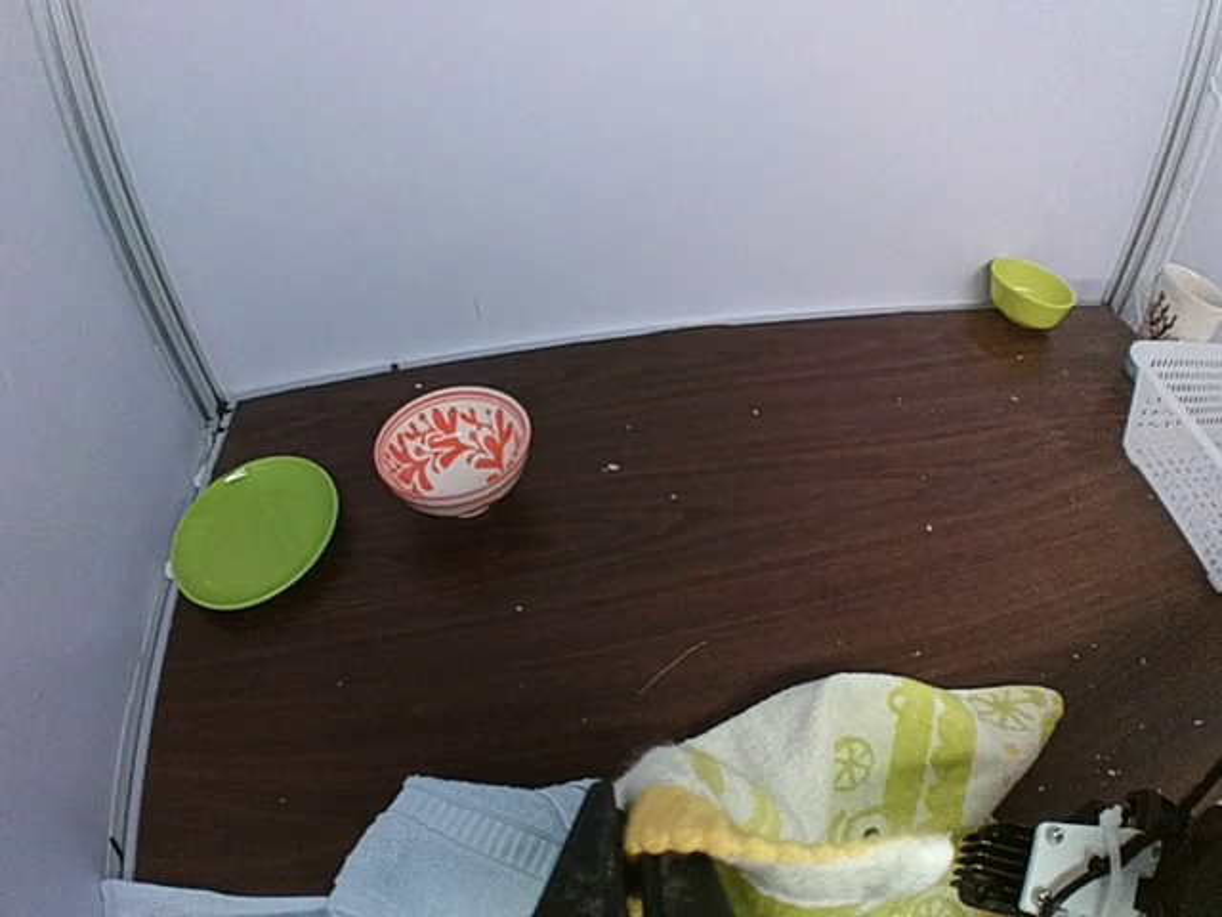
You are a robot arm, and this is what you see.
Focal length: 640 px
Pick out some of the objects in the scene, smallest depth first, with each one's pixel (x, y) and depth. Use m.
1. light blue towel: [443, 849], 0.262 m
2. green plate: [260, 526], 0.454 m
3. red and white bowl: [449, 451], 0.490 m
4. small green bowl: [1028, 293], 0.673 m

